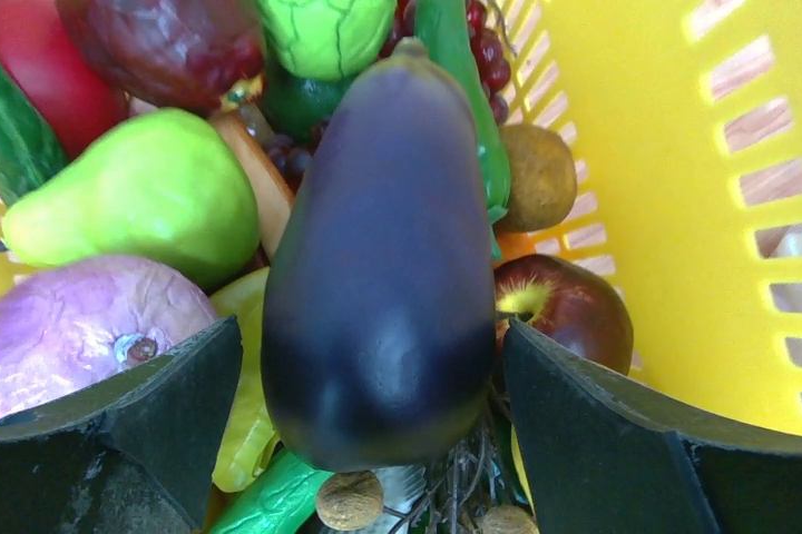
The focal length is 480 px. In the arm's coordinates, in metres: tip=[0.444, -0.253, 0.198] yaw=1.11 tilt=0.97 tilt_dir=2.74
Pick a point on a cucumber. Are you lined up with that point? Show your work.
Cucumber: at (1, 128)
Spot straight below the gripper: (371, 327)
Offset right in the image ≈ -0.135 m
Offset up in the image ≈ 0.069 m
Image right, in the arm's axes = (cos(yaw), sin(yaw)) = (cos(1.11), sin(1.11)) = (0.445, 0.896)
Image up, in the arm's axes = (-sin(yaw), cos(yaw)) = (-0.896, 0.445)
Move = offset right · image right + offset up · image up = -0.135 · (0.445, 0.896) + 0.069 · (-0.896, 0.445) = (-0.122, -0.090) m
Target = tip + move = (0.444, -0.253) + (-0.122, -0.090) = (0.322, -0.343) m
Distance to move = √((-0.122)² + (-0.090)²) = 0.152 m
Lined up (within 0.02 m)? 0.152 ≥ 0.02, so no
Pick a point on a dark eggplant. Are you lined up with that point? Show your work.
Dark eggplant: at (379, 310)
Spot straight below the gripper: (371, 327)
Offset right in the image ≈ 0.004 m
Offset up in the image ≈ 0.005 m
Image right, in the arm's axes = (cos(yaw), sin(yaw)) = (cos(1.11), sin(1.11)) = (0.445, 0.896)
Image up, in the arm's axes = (-sin(yaw), cos(yaw)) = (-0.896, 0.445)
Move = offset right · image right + offset up · image up = 0.004 · (0.445, 0.896) + 0.005 · (-0.896, 0.445) = (-0.003, 0.006) m
Target = tip + move = (0.444, -0.253) + (-0.003, 0.006) = (0.441, -0.247) m
Distance to move = √((-0.003)² + 0.006²) = 0.007 m
Lined up (within 0.02 m)? 0.007 < 0.02, so yes
